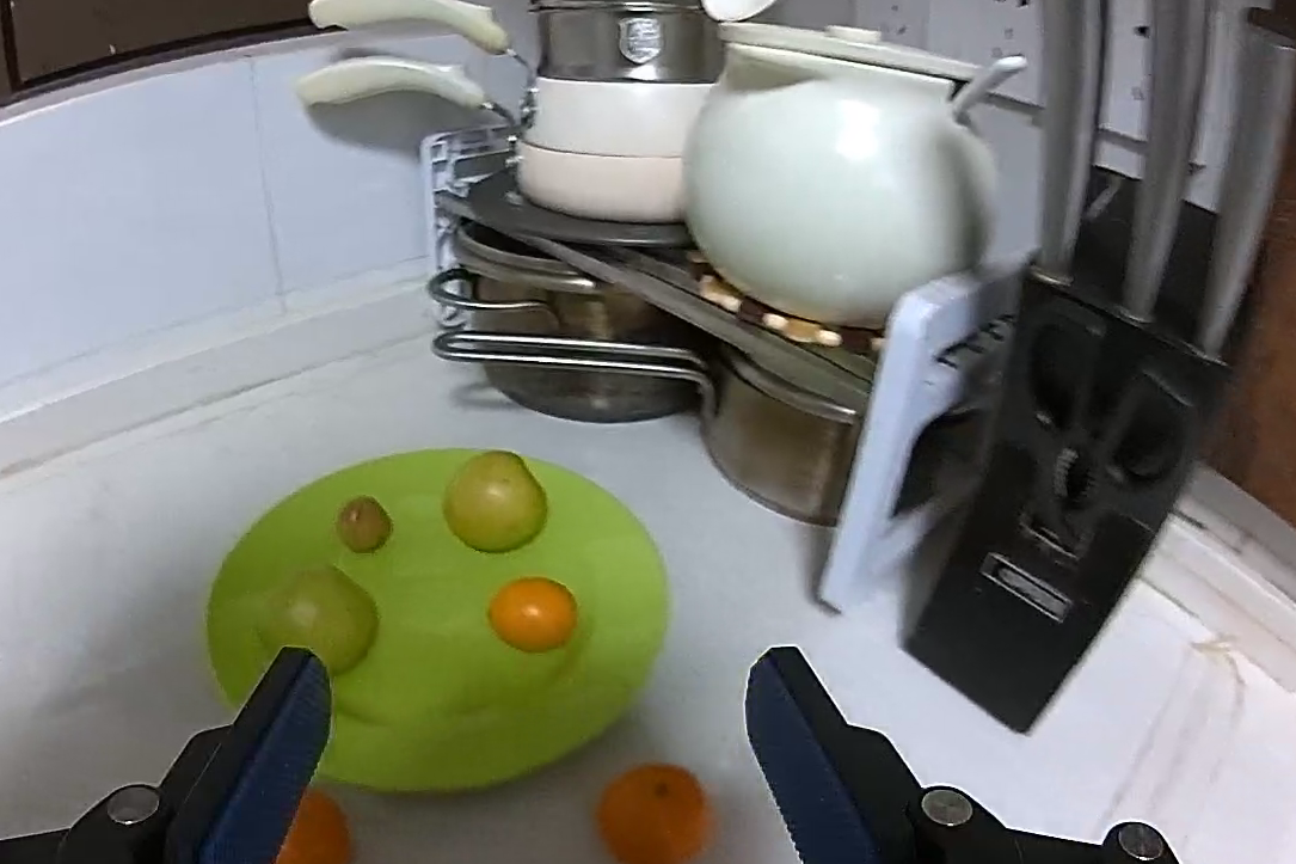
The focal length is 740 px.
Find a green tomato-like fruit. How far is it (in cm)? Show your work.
Position in the image: (491, 504)
Edges: (451, 532), (534, 477)
Span in the image = sqrt((534 - 451)^2 + (532 - 477)^2) = 100 px
Actual span: about 5.0 cm
Depth = focal length * actual span / span in the image = 740 * 5.0 / 100 = 37.0 cm
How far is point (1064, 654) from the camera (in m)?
0.246
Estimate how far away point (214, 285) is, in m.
0.500
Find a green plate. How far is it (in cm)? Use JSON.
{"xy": [444, 705], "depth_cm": 30.1}
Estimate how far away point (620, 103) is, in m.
0.391
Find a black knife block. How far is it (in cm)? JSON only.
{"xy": [1109, 408], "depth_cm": 19.0}
